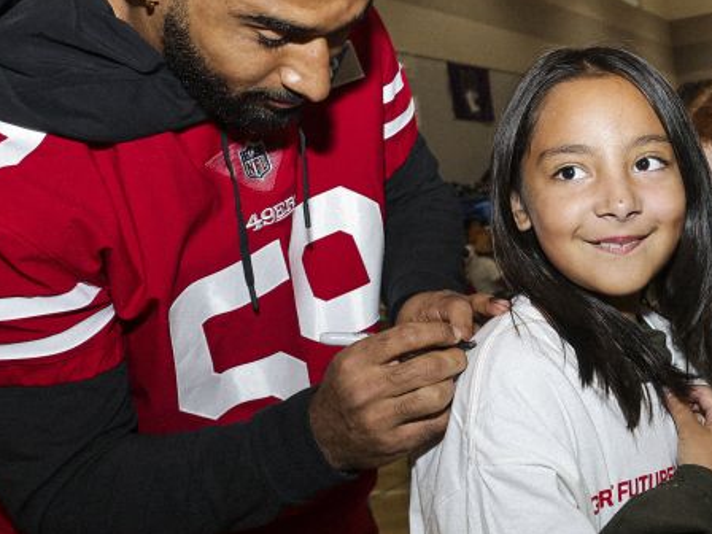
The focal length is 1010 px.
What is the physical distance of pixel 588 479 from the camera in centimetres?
118

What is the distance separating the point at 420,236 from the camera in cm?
165

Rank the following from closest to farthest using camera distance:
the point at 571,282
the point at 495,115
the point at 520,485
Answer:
the point at 520,485 < the point at 571,282 < the point at 495,115

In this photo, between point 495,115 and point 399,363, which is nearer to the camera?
point 399,363

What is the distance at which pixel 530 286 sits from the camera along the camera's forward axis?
49.6 inches

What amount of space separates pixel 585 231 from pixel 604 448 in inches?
10.5

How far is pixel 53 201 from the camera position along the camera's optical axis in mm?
1211

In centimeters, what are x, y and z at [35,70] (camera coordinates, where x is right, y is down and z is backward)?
(-35, -22, -126)

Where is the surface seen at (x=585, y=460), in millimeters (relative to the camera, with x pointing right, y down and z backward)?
(272, 230, -1172)

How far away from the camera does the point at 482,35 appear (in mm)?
13267

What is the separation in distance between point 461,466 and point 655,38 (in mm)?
18128

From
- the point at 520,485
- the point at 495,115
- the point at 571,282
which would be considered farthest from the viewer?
the point at 495,115

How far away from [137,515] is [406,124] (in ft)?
2.63

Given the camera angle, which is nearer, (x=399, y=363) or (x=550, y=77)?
(x=399, y=363)

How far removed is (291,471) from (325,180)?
50 cm

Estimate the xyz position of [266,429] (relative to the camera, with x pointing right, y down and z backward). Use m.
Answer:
(-0.09, 0.18, -1.17)

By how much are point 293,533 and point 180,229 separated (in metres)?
0.47

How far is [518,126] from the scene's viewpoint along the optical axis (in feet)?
4.30

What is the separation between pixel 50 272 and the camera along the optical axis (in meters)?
1.20

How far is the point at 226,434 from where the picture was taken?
1.20 m

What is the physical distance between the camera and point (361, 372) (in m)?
1.07

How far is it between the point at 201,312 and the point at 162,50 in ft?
1.07
